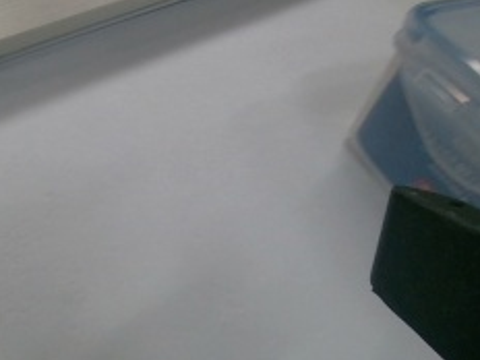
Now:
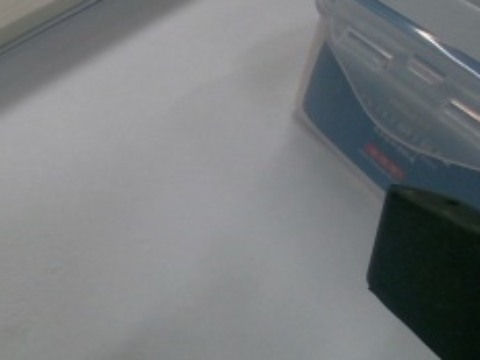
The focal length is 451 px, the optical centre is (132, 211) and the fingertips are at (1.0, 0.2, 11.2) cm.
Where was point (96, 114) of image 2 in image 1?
[158, 111]
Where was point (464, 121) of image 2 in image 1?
out of view
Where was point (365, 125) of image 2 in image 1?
[421, 160]
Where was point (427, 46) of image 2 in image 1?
out of view
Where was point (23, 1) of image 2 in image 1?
out of view
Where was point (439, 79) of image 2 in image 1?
out of view
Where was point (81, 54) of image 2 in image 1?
[150, 52]
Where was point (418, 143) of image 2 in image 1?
[475, 184]
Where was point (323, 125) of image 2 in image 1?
[376, 155]
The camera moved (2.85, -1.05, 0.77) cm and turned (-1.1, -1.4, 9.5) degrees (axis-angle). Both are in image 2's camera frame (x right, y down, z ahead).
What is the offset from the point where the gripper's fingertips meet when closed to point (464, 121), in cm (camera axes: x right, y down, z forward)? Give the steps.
Match in image 1: out of view, so can't triangulate
Estimated depth ≈ 13.2 cm
Right of the camera = (x - centre x) · depth / focal length = (464 - 132) · 13.2 / 451 = 9.7 cm
Down from the camera = (y - centre y) · depth / focal length = (121 - 211) · 13.2 / 451 = -2.6 cm
From the fingertips = (right, down, depth) - fingertips = (9.7, -2.6, 13.2) - (1.0, 0.2, 11.2) = (8.7, -2.8, 2.0) cm
If I closed now, would that point be between the fingertips? no
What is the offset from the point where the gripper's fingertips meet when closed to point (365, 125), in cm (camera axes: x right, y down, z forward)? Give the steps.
Match in image 1: (421, 160)
Lens distortion: small
Without the rotation = (421, 160) rotated by (1.1, 1.4, -9.5) degrees = (424, 101)
Parallax in x = 424 - 365 = 59 px
Pixels from centre = 424 - 132 = 292 px
Depth = (focal length · move right - pixels from centre · move ahead) / parallax = (451 · 2.85 - 292 · 0.77) / 59 = (1285.35 - 224.84) / 59 = 1060.51 / 59 = 18.0 cm
Right of the camera = (x - centre x) · depth / focal length = (365 - 132) · 18.0 / 451 = 9.3 cm
Down from the camera = (y - centre y) · depth / focal length = (125 - 211) · 18.0 / 451 = -3.4 cm
From the fingertips = (right, down, depth) - fingertips = (9.3, -3.4, 18.0) - (1.0, 0.2, 11.2) = (8.3, -3.6, 6.8) cm
If I closed now, would that point be between the fingertips? no
